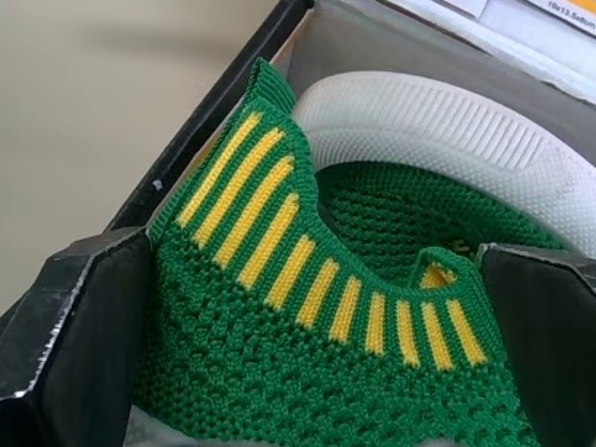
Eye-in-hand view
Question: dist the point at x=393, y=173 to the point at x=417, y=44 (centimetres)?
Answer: 3.0cm.

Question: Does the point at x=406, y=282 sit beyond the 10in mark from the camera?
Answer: No.

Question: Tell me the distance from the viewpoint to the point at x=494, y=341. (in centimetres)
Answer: 9.4cm.

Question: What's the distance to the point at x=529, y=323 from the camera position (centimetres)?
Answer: 8.4cm.

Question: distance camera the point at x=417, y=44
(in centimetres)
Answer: 12.6cm.

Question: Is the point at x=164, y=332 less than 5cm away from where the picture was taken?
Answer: No.

